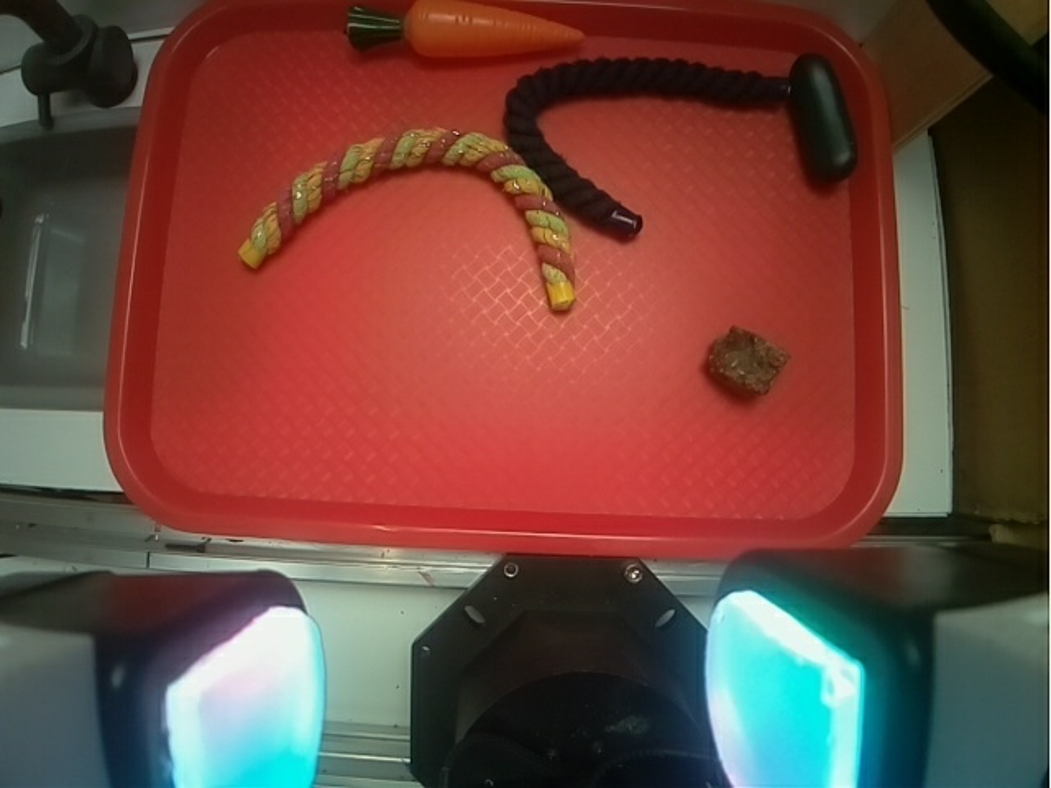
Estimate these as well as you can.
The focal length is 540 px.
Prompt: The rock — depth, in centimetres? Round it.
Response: 26

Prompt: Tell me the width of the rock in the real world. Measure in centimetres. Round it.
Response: 3

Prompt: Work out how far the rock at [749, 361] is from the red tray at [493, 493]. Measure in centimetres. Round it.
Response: 14

